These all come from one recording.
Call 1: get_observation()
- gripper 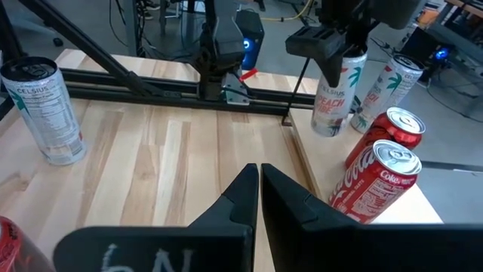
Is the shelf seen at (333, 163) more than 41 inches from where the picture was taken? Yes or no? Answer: No.
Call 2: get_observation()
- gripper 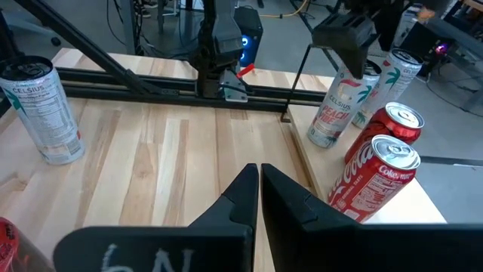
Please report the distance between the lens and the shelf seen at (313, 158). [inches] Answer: Approximately 16.8 inches.
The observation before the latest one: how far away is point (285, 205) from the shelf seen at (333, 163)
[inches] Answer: Approximately 15.6 inches.
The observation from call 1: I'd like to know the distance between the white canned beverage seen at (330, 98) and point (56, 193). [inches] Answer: Approximately 16.6 inches.
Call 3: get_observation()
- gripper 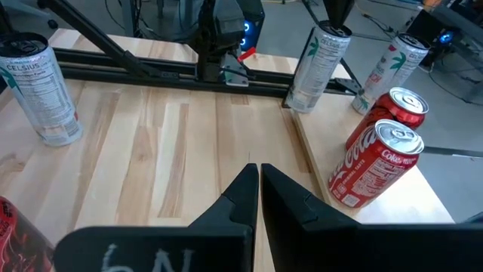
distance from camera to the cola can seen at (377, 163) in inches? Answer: Approximately 10.8 inches.
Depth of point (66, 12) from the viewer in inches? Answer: Approximately 15.3 inches.
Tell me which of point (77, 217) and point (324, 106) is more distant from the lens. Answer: Point (324, 106).
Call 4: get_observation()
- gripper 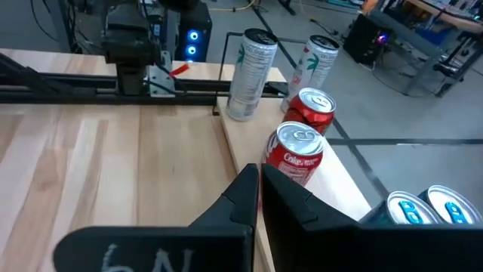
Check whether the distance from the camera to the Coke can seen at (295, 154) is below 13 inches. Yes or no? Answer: Yes.
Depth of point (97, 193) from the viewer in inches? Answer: Approximately 13.8 inches.
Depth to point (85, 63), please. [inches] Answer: Approximately 22.2 inches.
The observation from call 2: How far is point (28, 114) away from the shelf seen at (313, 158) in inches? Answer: Approximately 16.4 inches.
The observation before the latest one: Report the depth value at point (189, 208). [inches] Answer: Approximately 13.7 inches.
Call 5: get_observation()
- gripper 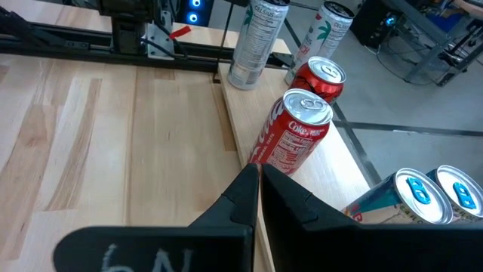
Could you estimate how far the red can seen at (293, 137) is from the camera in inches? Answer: Approximately 9.9 inches.
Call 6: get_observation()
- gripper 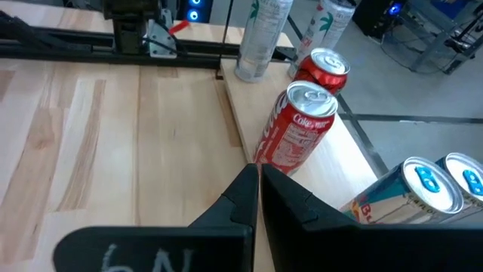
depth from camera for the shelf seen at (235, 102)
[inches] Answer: Approximately 16.1 inches.
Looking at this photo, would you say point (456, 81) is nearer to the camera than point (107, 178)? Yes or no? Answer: No.
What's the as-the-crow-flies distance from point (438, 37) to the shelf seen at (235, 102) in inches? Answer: Approximately 127.9 inches.
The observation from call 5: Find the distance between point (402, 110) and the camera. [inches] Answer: Approximately 93.2 inches.
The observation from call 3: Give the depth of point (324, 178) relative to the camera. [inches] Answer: Approximately 14.8 inches.
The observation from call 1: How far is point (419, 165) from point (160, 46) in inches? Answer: Approximately 90.2 inches.
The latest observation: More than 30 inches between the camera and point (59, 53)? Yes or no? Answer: No.
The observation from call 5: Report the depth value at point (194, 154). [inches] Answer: Approximately 15.0 inches.
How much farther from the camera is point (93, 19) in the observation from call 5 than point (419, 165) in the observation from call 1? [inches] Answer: 10.0 inches.
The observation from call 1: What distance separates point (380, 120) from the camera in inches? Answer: Approximately 14.0 inches.
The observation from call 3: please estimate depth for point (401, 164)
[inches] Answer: Approximately 10.4 inches.
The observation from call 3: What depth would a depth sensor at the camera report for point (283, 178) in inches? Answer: Approximately 3.5 inches.
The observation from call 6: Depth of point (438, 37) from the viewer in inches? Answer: Approximately 103.4 inches.
